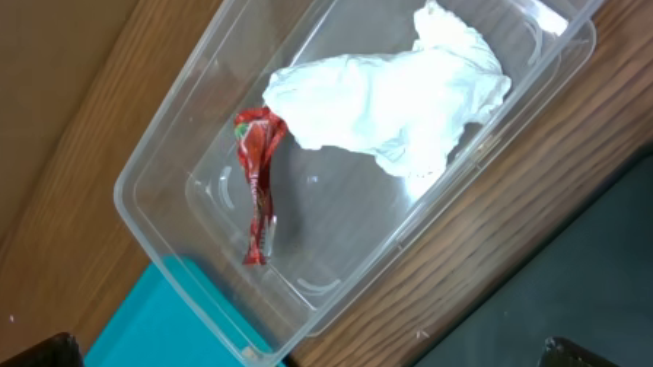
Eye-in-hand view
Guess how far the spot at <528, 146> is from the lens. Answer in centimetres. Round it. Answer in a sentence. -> In camera coordinates, the spot at <528, 146> has a depth of 34 cm.
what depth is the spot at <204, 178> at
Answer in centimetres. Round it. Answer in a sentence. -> Measured from the camera, the spot at <204, 178> is 45 cm away.
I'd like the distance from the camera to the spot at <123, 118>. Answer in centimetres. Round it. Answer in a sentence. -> The camera sees the spot at <123, 118> at a depth of 50 cm.
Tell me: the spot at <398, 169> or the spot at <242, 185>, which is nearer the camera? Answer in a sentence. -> Of the spot at <242, 185> and the spot at <398, 169>, the one nearer the lens is the spot at <398, 169>.
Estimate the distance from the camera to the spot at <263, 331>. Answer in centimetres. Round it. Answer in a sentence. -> The spot at <263, 331> lies at roughly 43 cm from the camera.
